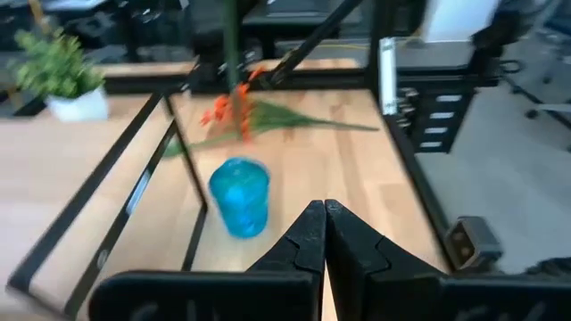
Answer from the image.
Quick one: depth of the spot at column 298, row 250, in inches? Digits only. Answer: 2.6
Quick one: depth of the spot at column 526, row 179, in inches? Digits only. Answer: 64.0
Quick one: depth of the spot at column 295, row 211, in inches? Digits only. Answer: 15.8
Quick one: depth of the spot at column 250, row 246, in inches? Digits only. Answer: 14.2
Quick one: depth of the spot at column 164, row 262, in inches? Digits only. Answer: 13.6
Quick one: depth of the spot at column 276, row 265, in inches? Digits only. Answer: 2.4
